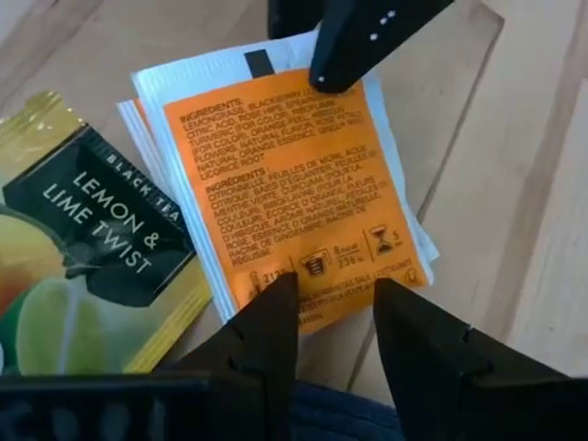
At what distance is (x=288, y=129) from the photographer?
0.108 meters

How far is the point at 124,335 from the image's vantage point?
0.301 ft

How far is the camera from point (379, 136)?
11.5 centimetres

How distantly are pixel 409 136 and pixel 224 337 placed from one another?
96 mm

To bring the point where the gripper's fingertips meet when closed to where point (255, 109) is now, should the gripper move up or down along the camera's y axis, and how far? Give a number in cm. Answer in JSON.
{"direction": "up", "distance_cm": 5.0}

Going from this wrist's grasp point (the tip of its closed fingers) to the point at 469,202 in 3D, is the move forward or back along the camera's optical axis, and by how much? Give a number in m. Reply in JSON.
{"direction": "forward", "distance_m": 0.025}

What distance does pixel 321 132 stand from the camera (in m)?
0.110

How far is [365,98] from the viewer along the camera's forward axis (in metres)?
0.117

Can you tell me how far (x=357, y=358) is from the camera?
110 mm

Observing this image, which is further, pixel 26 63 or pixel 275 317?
pixel 26 63

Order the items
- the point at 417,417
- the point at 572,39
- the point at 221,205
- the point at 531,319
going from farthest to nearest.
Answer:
the point at 572,39 > the point at 531,319 > the point at 221,205 > the point at 417,417

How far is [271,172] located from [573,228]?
0.118 m

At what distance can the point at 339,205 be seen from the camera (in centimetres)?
10.8

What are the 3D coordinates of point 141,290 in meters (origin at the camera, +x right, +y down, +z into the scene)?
(-0.036, 0.017, 0.095)

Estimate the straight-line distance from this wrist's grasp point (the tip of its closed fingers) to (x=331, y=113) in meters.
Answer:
0.051

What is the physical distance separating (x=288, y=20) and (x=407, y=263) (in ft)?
0.259

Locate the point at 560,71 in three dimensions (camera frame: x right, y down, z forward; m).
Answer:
(0.113, -0.063, 0.164)

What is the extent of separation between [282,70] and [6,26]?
2.98 inches

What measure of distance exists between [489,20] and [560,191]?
0.075 meters

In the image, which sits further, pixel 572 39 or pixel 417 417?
pixel 572 39

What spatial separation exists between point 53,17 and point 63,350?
0.091 metres

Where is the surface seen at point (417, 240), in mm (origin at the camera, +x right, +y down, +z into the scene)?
(36, 6, 115)

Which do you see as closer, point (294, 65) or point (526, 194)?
point (294, 65)

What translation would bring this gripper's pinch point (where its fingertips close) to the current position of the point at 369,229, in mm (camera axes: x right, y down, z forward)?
(8, -18, 0)

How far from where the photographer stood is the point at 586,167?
0.154 m

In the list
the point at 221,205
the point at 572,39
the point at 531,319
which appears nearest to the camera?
the point at 221,205

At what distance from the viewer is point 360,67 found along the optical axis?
0.346 ft
